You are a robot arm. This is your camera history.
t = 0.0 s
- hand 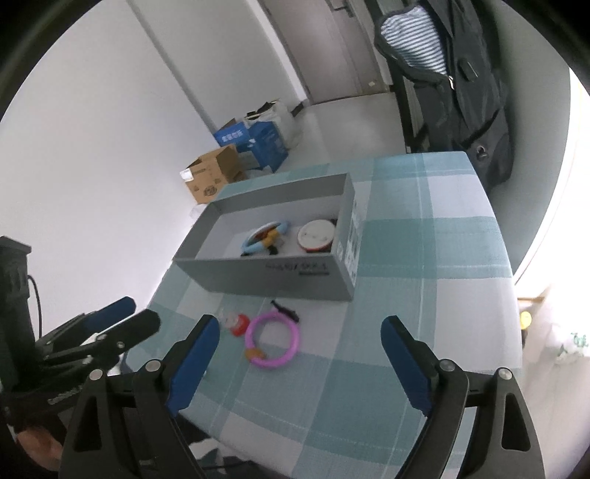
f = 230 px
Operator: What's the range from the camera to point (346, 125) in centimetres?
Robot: 143.9 centimetres.
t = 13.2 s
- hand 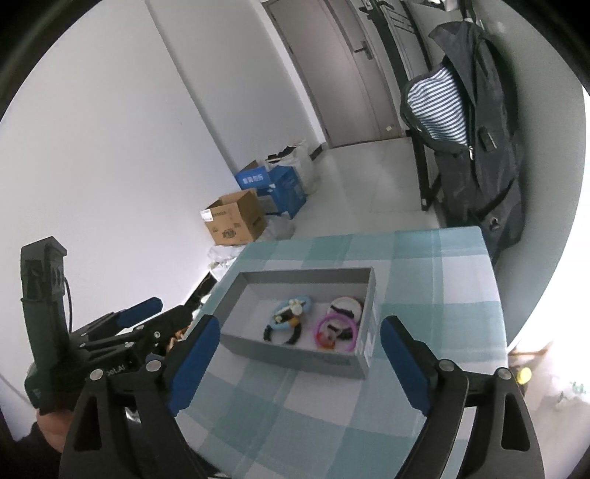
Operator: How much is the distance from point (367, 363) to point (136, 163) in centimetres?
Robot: 115.9 centimetres.
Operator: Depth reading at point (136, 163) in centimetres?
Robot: 79.2 centimetres.
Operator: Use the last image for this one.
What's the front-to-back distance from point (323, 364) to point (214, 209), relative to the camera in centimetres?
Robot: 84.3 centimetres.
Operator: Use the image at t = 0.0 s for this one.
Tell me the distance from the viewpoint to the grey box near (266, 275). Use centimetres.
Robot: 18.3 centimetres.
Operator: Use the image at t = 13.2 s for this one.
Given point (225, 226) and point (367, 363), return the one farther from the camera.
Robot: Point (225, 226).
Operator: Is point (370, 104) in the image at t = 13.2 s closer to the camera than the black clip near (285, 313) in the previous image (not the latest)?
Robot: No.
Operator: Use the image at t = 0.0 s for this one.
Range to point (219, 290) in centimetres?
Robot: 24.5 centimetres.
